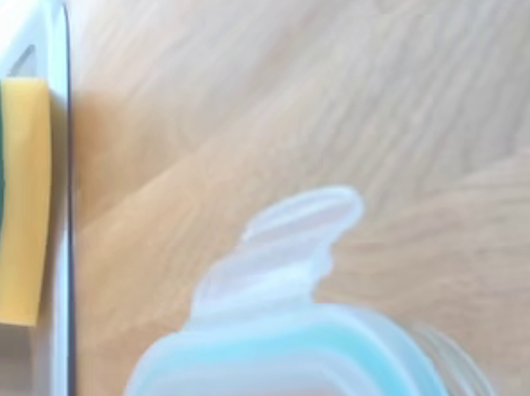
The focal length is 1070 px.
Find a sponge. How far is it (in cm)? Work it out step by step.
Position in the image: (11, 161)
Edge pixels: (4, 321), (11, 78)
Span in pixels = sqrt((11 - 4)^2 + (321 - 78)^2) = 243 px
Physical span: about 10.3 cm
Distance from the camera = focal length * physical span / span in pixels = 1070 * 10.3 / 243 = 45.4 cm
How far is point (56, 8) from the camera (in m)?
0.49
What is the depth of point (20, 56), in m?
0.52
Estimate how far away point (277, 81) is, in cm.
32.1
